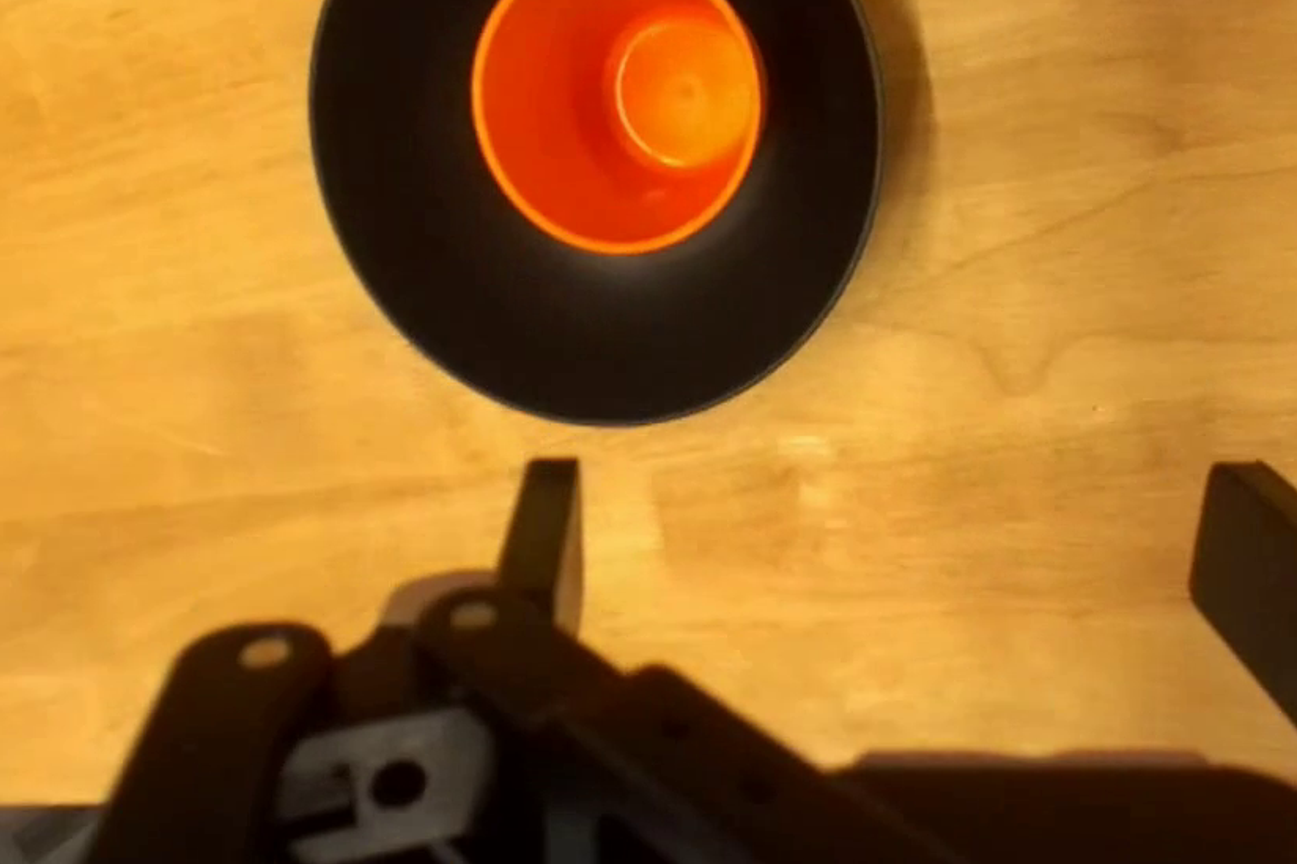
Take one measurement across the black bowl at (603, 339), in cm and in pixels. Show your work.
True span ≈ 16.8 cm
Opposite edges: (311, 103), (880, 130)
Span in the image = √((880 − 311)² + (130 − 103)²) = 570 px
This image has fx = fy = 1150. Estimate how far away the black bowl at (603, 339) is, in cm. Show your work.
Depth = focal length × true span ÷ span in the image = 1150 × 16.8 ÷ 570 = 33.9 cm
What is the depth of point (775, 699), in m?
0.434
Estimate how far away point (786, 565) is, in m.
0.417
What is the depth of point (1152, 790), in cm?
9.2
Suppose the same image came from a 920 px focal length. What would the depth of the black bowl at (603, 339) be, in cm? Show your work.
Depth = focal length × true span ÷ span in the image = 920 × 16.8 ÷ 570 = 27.1 cm
